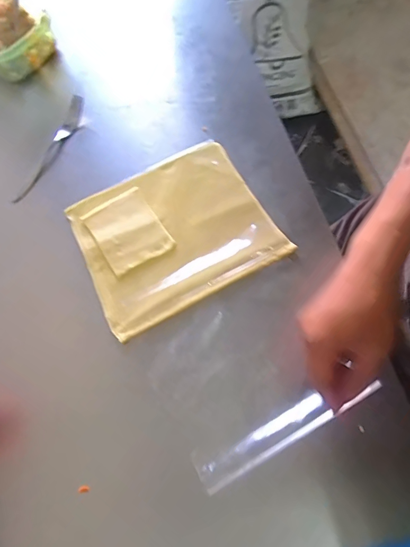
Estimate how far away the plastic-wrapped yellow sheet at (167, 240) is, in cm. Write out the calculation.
Edge pixels: (91, 280), (254, 194)
True span ≈ 23.5 cm
Apparent span = √((254 − 91)² + (280 − 194)²) = 184 px
Focal length ≈ 400 px
Distance = focal length × true span / apparent span = 400 × 23.5 / 184 = 51.1 cm
